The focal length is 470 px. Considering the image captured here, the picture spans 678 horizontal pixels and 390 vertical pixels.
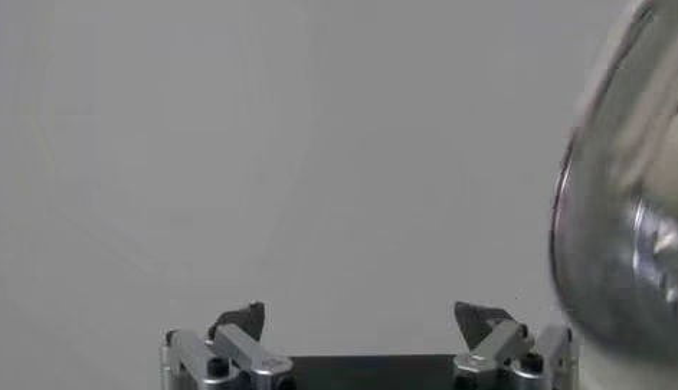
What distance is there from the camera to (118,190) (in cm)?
58.7

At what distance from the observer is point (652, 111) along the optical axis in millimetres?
334

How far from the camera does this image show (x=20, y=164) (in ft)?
1.912

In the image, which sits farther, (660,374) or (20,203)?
(20,203)

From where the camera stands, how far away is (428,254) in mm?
575

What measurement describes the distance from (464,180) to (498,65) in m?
0.141

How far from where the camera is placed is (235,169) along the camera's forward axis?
58.3 cm

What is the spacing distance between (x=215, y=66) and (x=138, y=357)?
37.4 cm

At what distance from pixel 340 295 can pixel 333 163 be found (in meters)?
0.163

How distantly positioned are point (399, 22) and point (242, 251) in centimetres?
33.5

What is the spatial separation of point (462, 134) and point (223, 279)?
1.129ft

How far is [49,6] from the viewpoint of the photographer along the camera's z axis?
1.833ft

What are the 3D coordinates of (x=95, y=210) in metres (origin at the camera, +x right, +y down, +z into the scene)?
(-0.307, 0.020, 0.590)

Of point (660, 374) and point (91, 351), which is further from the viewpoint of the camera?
point (91, 351)

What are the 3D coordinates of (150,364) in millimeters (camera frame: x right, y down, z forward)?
(-237, 213, 587)

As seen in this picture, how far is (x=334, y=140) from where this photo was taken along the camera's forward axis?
0.576 m

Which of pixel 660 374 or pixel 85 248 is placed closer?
pixel 660 374

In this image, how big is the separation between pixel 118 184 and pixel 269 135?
200 mm

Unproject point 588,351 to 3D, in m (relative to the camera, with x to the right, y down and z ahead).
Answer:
(0.166, 0.104, 0.312)

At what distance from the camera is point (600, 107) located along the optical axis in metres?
0.378

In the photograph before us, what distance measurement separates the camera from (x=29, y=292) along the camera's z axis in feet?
1.967
